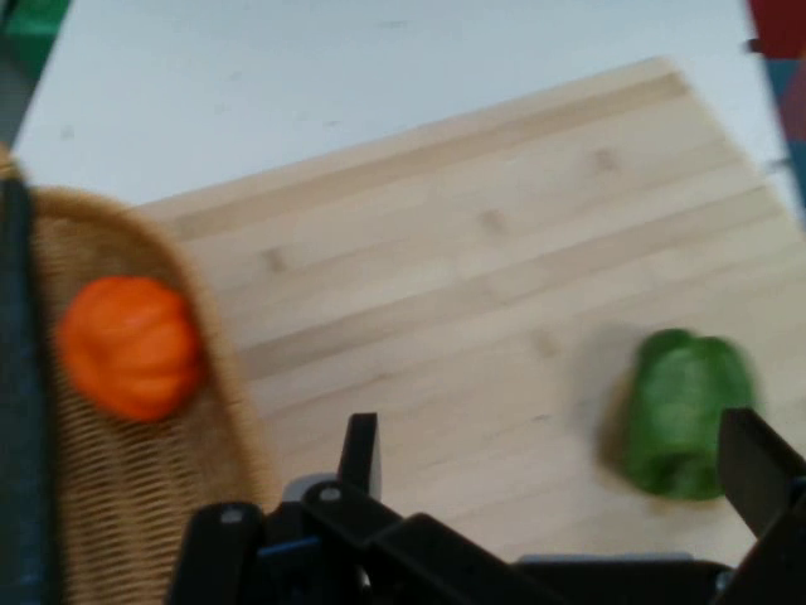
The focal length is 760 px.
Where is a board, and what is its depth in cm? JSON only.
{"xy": [479, 279], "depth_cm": 50.6}
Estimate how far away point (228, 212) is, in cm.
55.0
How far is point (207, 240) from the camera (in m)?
0.538
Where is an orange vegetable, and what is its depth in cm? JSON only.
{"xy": [130, 347], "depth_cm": 40.1}
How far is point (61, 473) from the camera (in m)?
0.427
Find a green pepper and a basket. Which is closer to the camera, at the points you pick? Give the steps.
Green pepper: pixel (683, 409), depth ≈ 39.1 cm
Basket: pixel (120, 506), depth ≈ 43.3 cm
Comparison: 39.1 < 43.3
Closer: green pepper
